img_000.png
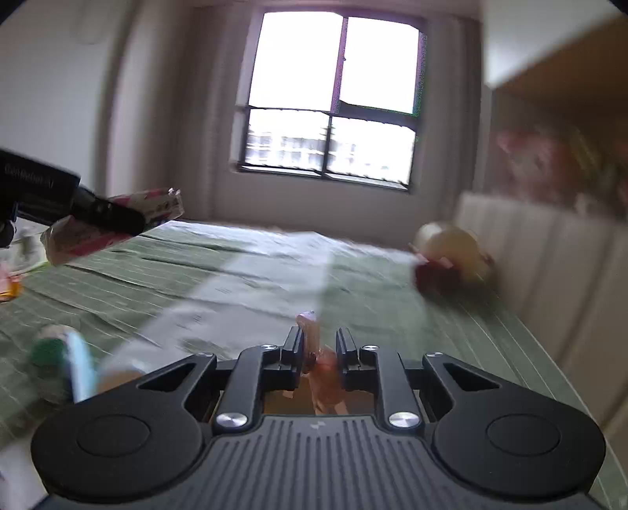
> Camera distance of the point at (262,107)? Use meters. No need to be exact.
2.1 m
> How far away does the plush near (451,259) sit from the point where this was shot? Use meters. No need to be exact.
0.8 m
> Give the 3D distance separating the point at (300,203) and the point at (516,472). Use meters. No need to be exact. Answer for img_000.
2.2 m
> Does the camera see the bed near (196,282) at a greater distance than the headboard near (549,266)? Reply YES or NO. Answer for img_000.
YES
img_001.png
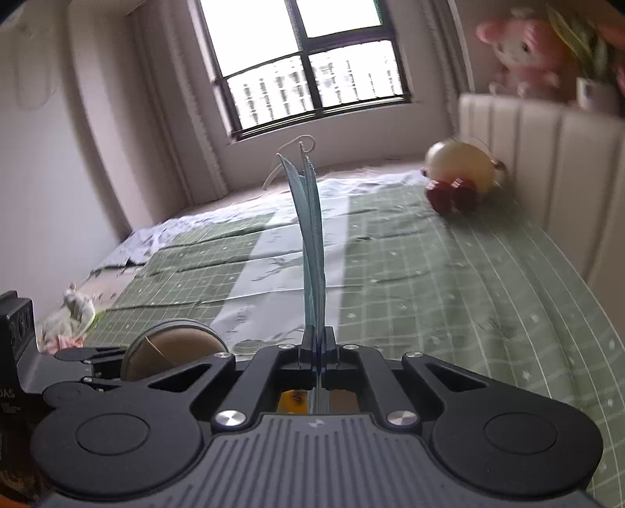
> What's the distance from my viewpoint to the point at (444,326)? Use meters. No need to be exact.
0.5 m
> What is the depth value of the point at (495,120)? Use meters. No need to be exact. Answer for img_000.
1.1 m
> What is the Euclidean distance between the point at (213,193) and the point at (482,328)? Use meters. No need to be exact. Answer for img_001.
2.2 m
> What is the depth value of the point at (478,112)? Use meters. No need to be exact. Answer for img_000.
1.6 m
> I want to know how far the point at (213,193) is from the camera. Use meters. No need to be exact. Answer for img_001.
2.2 m
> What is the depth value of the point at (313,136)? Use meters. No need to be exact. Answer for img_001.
2.0 m
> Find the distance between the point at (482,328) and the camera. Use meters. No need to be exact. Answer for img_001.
0.4 m
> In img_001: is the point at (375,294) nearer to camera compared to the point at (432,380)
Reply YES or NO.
NO
